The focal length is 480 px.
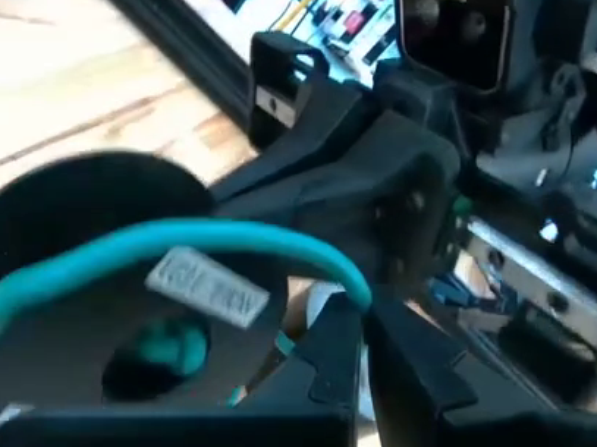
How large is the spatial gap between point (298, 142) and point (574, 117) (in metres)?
0.108

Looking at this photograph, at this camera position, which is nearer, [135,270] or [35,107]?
[135,270]

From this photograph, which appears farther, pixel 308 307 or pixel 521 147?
pixel 308 307

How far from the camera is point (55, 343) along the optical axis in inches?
3.30

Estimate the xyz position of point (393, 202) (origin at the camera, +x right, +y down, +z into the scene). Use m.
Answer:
(0.029, -0.006, 0.144)

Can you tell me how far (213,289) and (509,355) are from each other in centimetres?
9.8

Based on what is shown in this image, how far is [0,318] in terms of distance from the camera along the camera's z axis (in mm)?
81

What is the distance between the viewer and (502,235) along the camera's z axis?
0.140 metres

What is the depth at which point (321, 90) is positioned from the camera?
162mm

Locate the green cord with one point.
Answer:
(351,282)

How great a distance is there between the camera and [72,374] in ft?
0.288

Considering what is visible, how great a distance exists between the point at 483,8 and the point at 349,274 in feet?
0.305

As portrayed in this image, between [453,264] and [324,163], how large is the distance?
0.177 ft

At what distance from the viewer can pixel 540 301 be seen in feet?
0.425

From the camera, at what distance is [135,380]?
0.098 meters

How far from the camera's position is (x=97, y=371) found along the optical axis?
0.090m

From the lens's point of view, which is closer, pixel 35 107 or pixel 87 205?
pixel 87 205

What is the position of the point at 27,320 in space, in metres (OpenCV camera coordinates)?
(-0.046, 0.016, 0.081)
